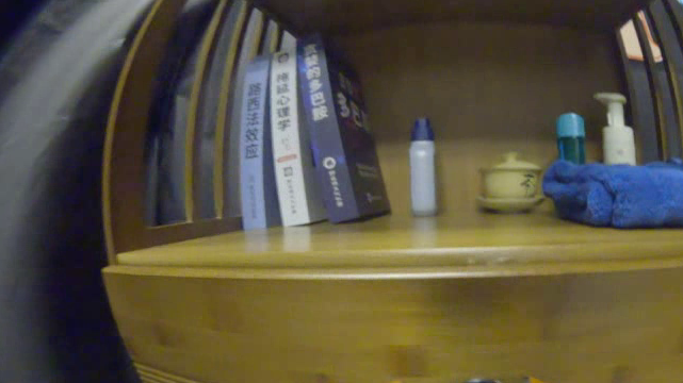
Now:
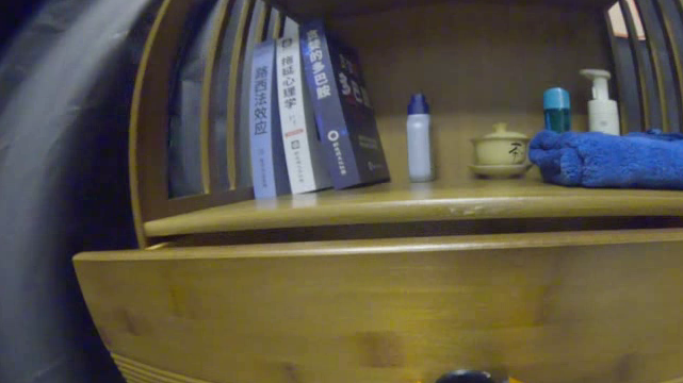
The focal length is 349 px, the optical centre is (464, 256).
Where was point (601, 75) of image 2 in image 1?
[616, 99]
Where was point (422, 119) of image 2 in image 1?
[426, 147]
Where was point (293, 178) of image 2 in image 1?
[285, 208]
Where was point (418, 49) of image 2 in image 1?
[422, 70]
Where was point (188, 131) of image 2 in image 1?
[180, 150]
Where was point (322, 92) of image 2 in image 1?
[318, 113]
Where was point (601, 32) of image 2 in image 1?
[613, 53]
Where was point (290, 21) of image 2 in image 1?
[287, 35]
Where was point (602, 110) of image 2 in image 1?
[618, 137]
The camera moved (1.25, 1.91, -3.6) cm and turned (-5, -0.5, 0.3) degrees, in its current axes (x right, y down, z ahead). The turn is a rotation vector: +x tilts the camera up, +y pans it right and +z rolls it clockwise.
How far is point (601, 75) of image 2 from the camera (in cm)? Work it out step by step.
In image 1: (616, 99)
Lens distortion: too large to triangulate
Estimated depth: about 39.9 cm
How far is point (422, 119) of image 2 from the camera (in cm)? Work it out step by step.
In image 1: (426, 147)
Lens distortion: too large to triangulate
Estimated depth: about 42.4 cm
